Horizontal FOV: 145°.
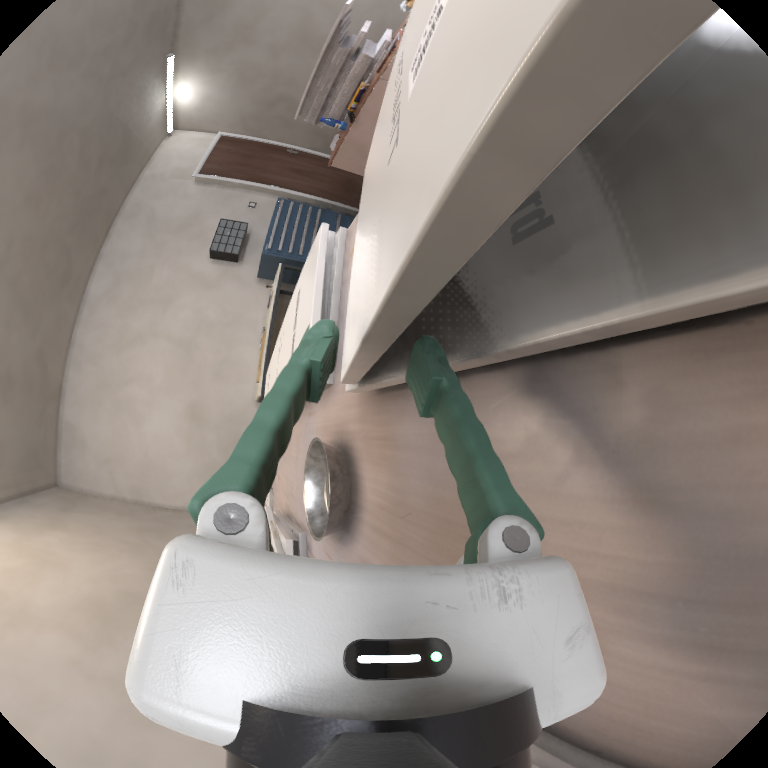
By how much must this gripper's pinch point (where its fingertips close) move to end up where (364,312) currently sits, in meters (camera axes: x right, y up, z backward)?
(-0.005, 0.023, 0.008)

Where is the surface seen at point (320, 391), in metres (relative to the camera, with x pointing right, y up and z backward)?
(-0.031, -0.004, -0.145)

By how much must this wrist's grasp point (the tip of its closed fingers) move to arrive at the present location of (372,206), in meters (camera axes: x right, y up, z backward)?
(-0.002, 0.110, -0.018)

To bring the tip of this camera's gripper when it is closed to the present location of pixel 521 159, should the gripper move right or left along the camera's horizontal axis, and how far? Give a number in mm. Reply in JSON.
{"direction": "right", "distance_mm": 31}

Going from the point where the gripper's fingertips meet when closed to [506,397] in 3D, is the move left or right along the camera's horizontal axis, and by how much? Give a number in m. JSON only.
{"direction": "right", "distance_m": 0.087}

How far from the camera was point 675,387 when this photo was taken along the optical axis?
0.091 m

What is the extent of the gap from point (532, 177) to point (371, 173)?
10.37 inches

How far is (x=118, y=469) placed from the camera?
6.121ft

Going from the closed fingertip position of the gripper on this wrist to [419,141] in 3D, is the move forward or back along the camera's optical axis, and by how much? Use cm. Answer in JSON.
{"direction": "back", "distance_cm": 10.1}

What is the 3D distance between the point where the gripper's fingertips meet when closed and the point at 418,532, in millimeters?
176

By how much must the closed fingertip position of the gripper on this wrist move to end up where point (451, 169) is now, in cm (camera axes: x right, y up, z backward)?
(1.9, 2.5, 12.7)

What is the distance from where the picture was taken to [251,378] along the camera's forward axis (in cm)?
256.6

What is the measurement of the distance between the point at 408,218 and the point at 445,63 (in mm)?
53

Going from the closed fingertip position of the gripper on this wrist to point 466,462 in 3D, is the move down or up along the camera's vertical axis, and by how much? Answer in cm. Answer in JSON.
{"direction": "down", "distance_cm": 4.7}

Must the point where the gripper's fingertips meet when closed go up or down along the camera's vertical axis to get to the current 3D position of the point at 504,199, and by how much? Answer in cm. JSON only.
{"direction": "up", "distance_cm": 2.2}

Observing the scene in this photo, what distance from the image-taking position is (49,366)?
4.687ft

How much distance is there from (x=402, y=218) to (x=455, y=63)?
5.4cm

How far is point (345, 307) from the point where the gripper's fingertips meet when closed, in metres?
0.387

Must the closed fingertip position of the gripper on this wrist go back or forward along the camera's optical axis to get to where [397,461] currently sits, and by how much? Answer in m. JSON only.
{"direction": "forward", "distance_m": 0.130}

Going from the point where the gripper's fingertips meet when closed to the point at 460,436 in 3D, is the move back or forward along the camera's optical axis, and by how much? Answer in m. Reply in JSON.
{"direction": "back", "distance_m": 0.060}
